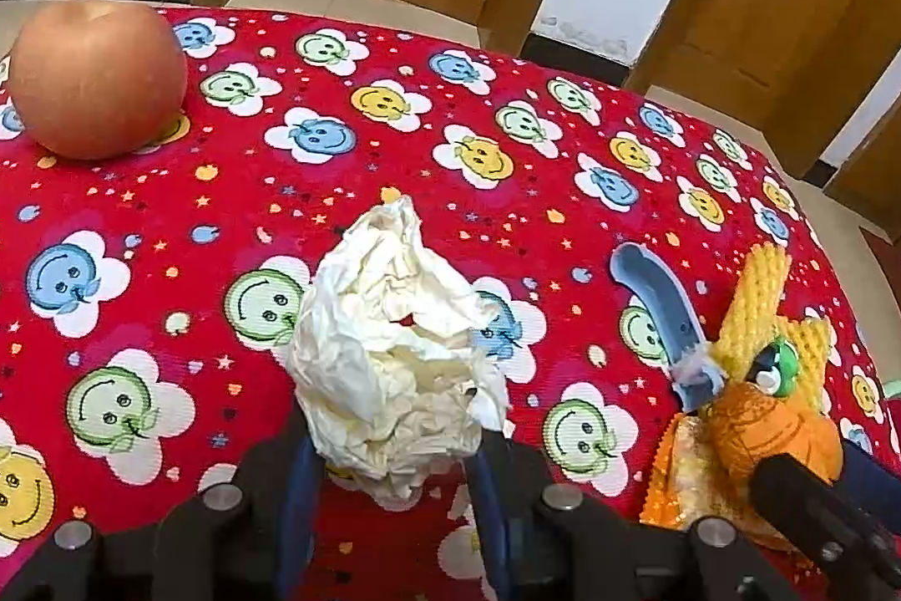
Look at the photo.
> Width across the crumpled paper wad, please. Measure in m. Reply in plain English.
Around 0.044 m, I'd say.
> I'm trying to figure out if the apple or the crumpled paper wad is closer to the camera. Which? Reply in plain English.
It's the crumpled paper wad.
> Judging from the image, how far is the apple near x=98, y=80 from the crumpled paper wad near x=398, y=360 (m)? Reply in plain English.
I'd say 0.148 m.
